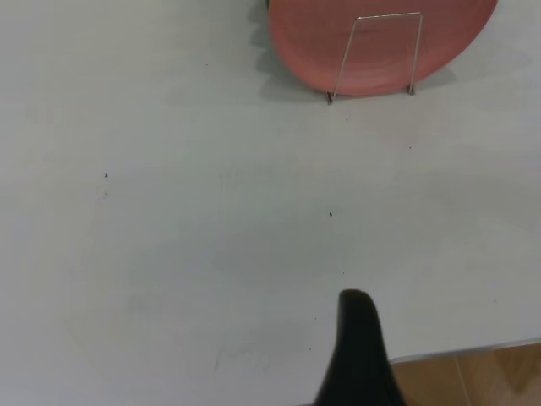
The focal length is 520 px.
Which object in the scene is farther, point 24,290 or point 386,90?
point 386,90

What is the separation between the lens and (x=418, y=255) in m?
0.454

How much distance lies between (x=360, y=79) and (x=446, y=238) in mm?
181

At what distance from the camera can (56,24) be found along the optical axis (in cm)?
59.1

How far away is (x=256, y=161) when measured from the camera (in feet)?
1.652

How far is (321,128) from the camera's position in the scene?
518 mm

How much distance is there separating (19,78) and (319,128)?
32.5cm

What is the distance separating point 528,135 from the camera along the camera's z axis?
50.6 centimetres

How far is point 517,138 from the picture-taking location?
1.659 feet

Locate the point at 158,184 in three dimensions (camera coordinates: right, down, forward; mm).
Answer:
(-112, -23, 495)

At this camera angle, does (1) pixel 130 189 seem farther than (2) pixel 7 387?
Yes

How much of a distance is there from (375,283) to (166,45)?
345mm

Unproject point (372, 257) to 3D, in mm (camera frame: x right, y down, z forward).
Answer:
(84, 42, 455)

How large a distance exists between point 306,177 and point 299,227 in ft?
0.177

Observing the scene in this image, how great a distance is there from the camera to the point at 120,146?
1.691 ft

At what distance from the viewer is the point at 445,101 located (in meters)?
0.529

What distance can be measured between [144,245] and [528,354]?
0.336 meters

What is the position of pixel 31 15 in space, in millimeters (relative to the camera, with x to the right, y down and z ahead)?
(-280, -222, 598)

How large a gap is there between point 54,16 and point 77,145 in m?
0.184

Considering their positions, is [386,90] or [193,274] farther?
[386,90]

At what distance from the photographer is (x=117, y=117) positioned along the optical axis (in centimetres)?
53.1
